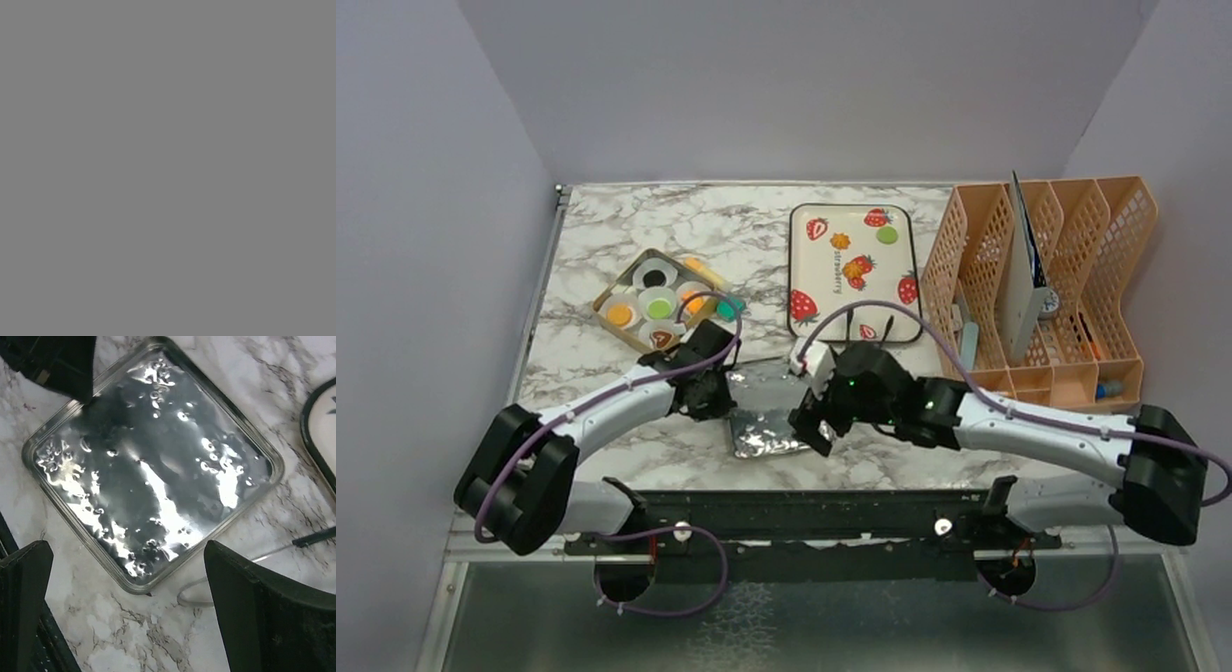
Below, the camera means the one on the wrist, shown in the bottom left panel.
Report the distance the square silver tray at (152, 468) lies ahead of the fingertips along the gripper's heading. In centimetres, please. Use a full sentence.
Measured along the approach axis, the fingertips are short of the square silver tray at (152, 468) by 12.4 cm.
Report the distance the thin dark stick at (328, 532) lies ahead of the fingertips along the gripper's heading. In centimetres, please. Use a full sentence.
Measured along the approach axis, the fingertips are short of the thin dark stick at (328, 532) by 4.8 cm.
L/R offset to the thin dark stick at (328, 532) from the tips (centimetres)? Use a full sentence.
Seen from the wrist camera, the thin dark stick at (328, 532) is offset from the fingertips by 16.0 cm right.
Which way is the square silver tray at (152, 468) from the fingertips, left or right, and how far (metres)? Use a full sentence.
The left/right gap between the gripper fingers and the square silver tray at (152, 468) measures 0.022 m right.
